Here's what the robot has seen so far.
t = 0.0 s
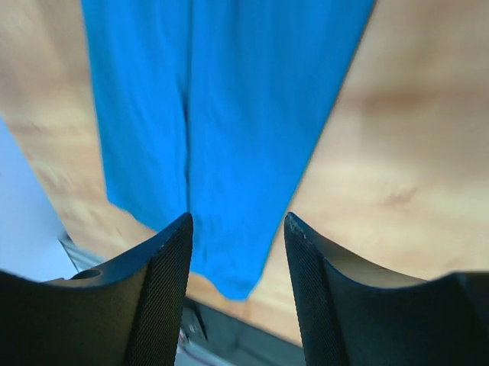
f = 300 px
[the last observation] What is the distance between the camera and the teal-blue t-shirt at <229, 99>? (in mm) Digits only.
211
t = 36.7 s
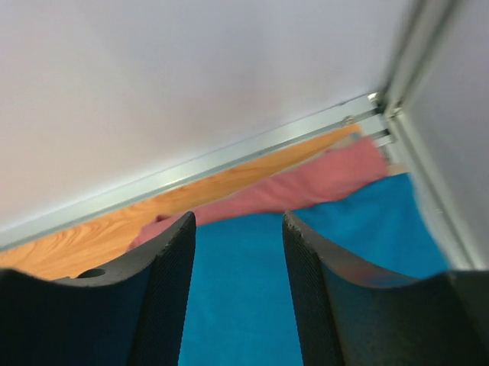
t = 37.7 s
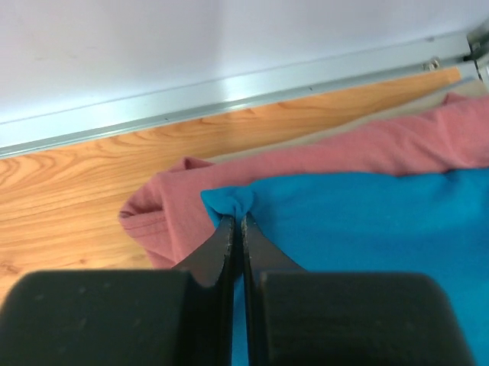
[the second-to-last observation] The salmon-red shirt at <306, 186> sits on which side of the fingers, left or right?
right
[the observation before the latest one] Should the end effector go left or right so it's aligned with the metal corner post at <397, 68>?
right
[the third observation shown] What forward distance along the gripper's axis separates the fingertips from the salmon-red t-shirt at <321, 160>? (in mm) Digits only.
38
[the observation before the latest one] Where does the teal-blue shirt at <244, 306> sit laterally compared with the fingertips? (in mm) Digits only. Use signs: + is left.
-4
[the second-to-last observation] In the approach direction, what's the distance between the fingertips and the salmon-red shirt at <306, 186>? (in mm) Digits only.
85
